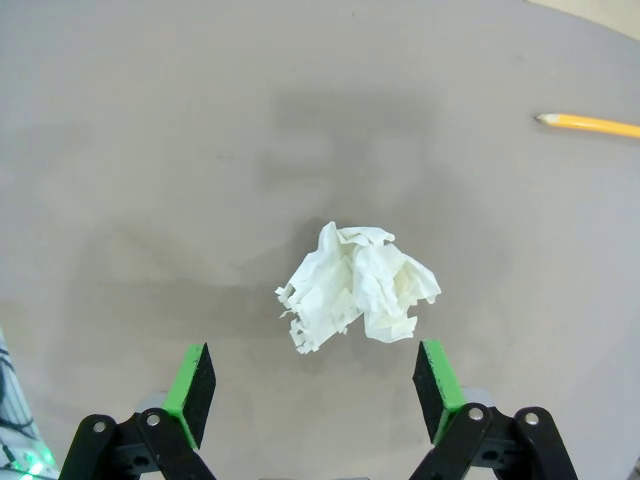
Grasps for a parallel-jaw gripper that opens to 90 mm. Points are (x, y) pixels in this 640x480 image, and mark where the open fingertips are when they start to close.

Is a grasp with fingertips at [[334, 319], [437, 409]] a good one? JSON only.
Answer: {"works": false, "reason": "finger_hits_object"}

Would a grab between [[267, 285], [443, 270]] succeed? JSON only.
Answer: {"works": true}

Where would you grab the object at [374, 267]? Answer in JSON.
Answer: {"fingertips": [[288, 229], [414, 339]]}

